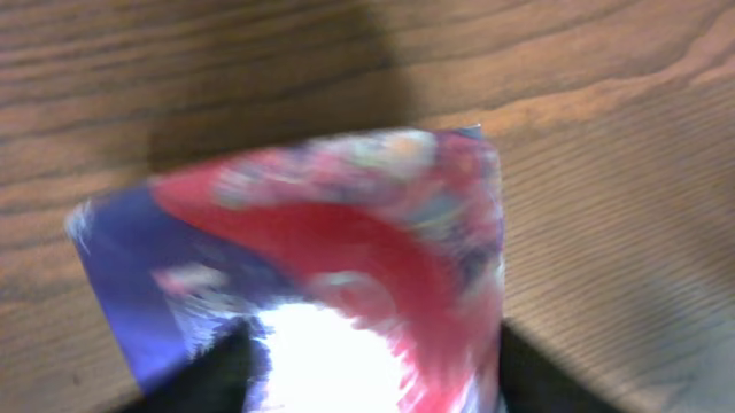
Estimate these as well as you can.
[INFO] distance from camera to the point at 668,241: 21.5 centimeters.
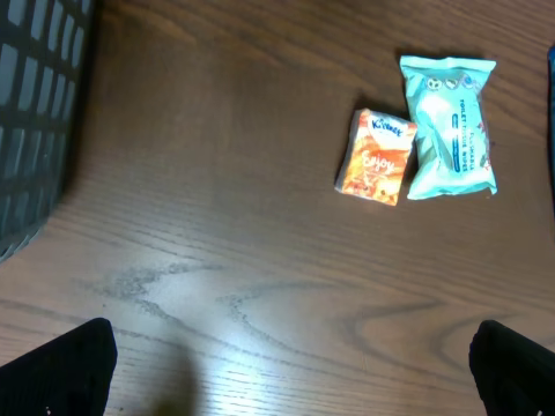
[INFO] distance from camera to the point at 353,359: 36.4 centimeters.
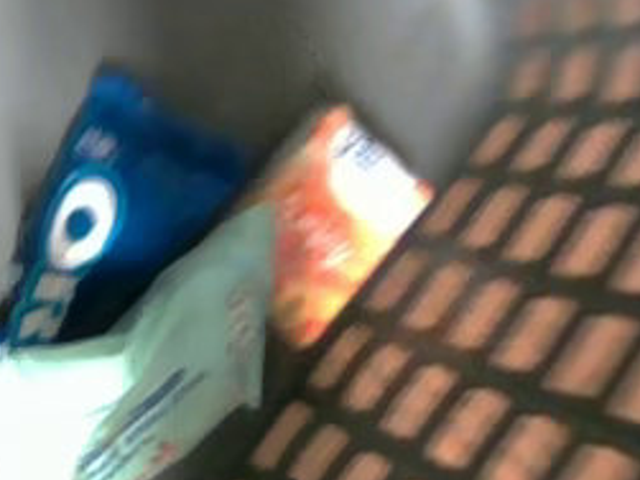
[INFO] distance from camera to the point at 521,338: 26.8 centimeters.
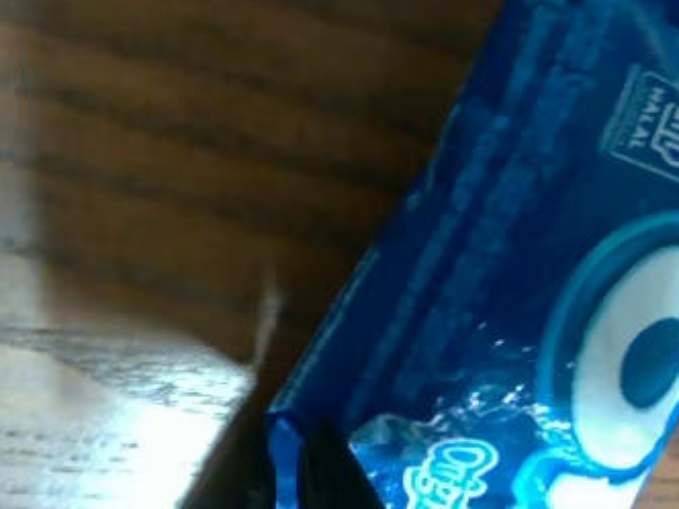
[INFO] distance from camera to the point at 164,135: 9.4 centimeters.
